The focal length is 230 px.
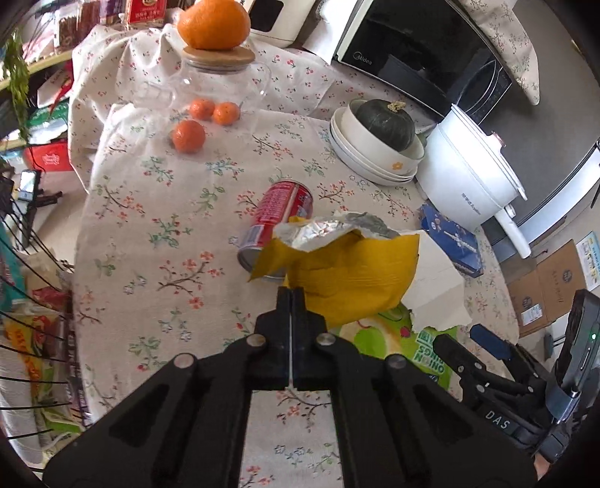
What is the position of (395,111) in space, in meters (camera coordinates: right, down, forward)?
(0.163, -0.193, 0.293)

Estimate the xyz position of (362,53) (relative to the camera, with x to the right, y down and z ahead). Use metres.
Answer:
(0.126, -0.317, 0.294)

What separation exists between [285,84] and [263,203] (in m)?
0.305

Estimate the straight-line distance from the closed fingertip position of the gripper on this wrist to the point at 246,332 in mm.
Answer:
77

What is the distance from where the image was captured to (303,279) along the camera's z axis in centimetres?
12.8

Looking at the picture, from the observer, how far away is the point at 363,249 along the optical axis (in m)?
0.124

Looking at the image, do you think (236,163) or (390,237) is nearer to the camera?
(390,237)

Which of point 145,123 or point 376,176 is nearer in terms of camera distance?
point 145,123

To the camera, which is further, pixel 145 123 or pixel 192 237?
pixel 145 123

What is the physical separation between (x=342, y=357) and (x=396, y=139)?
1.066 feet

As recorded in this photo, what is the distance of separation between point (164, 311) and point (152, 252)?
0.056m

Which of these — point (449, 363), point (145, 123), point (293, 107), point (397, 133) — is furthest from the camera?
point (293, 107)

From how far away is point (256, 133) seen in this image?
31.8 centimetres

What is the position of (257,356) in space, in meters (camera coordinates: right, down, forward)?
(-0.011, 0.042, 0.073)

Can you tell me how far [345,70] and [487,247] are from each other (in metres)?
0.541

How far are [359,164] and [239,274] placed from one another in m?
0.234

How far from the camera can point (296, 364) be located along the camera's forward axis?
71 mm

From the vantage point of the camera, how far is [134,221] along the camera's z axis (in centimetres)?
18.9

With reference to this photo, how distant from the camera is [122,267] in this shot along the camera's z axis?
16.5 centimetres

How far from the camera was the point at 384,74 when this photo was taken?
1.100 feet

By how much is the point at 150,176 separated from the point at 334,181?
0.240 metres

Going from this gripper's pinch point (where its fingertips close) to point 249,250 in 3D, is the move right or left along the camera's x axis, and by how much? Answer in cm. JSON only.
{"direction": "left", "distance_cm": 3.2}

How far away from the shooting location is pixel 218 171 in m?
0.254

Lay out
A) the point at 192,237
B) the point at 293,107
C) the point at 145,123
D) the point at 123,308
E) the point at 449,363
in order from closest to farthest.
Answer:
the point at 449,363, the point at 123,308, the point at 192,237, the point at 145,123, the point at 293,107

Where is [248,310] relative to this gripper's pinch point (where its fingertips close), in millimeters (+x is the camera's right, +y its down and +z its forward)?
(-36, 29, 60)

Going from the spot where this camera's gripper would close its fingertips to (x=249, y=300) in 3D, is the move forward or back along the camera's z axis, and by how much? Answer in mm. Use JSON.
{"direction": "forward", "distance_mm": 65}

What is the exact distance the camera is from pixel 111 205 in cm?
18.6
